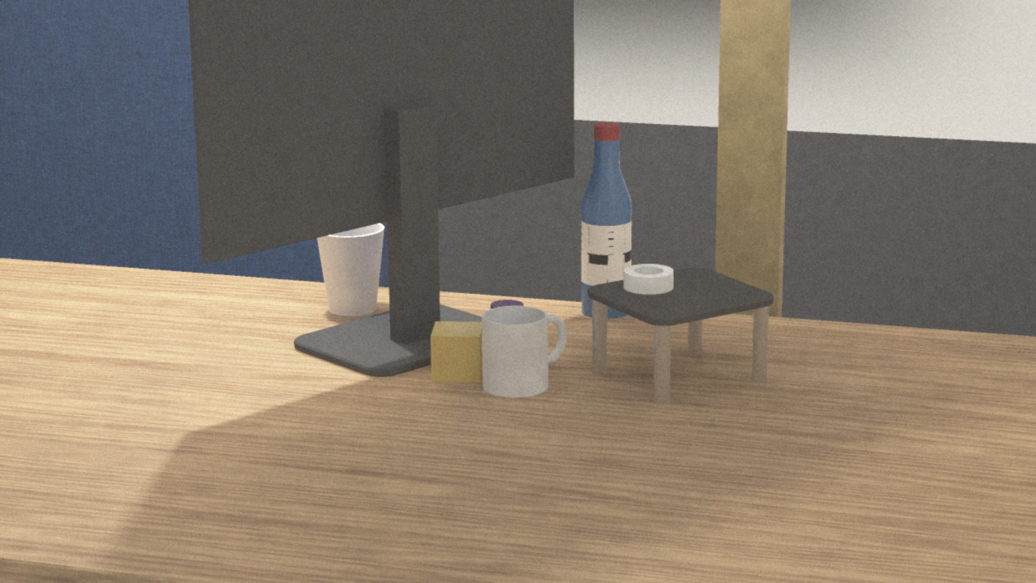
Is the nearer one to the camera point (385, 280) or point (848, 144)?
point (385, 280)

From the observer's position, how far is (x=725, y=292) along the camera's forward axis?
2228mm

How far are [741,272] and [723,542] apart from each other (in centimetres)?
209.7

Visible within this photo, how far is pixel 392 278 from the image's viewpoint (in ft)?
7.66

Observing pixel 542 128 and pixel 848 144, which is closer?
pixel 542 128

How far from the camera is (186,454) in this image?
2042 millimetres

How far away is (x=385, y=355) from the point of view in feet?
7.56

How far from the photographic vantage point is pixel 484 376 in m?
2.21

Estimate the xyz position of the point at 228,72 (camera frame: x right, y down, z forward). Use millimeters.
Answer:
(-300, -227, 2129)

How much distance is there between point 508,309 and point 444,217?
3546mm

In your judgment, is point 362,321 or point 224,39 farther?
point 362,321

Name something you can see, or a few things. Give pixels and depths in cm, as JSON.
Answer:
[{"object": "bottle", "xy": [605, 219], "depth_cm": 243.0}, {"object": "cup", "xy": [352, 270], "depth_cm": 246.0}]

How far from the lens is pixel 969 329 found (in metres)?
4.74

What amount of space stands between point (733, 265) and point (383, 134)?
5.576ft

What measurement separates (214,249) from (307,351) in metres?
0.23

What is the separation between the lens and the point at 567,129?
2.50 meters

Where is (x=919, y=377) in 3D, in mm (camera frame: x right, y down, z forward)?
(439, 94, 2248)

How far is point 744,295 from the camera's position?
2.22 metres
